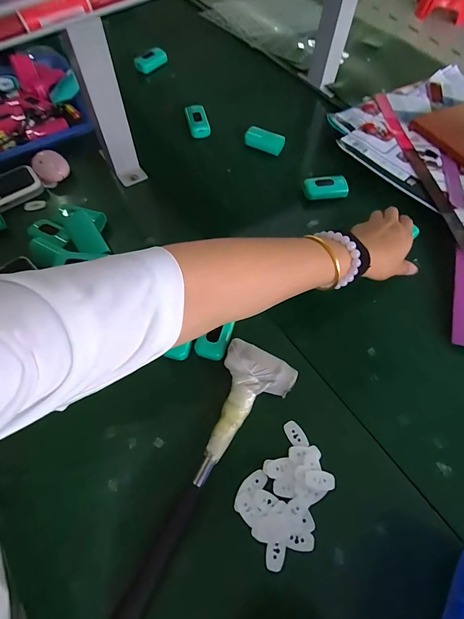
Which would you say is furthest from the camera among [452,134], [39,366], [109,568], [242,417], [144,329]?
[452,134]

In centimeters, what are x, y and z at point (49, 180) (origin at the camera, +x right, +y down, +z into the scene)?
(-28.2, -19.9, 49.9)

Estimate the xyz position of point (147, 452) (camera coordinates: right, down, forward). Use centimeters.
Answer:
(-11.2, 19.1, 43.2)

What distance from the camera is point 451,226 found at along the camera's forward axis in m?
0.454

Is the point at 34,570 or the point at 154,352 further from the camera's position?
the point at 34,570

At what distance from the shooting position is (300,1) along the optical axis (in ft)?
3.099

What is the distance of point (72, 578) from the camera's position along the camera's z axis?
1.144 feet

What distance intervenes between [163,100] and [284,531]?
793 millimetres

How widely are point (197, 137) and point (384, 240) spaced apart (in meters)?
0.385

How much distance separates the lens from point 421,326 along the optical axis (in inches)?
16.74

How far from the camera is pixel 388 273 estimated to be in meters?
0.393

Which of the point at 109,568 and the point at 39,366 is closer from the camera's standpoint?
the point at 39,366

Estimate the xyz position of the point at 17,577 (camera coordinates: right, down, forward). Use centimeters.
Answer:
(-21.9, 27.4, 33.3)

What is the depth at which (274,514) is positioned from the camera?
1.008 ft

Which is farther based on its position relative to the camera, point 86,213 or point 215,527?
point 86,213

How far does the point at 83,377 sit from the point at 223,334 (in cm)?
18.8

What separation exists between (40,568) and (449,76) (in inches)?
41.52

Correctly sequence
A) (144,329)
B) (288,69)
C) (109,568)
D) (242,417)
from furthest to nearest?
(288,69) → (109,568) → (242,417) → (144,329)

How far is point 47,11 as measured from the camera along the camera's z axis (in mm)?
290

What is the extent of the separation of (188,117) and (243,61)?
0.709 feet

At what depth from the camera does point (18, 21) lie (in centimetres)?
28.5

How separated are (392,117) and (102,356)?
656 millimetres

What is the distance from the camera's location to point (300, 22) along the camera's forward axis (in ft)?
3.282
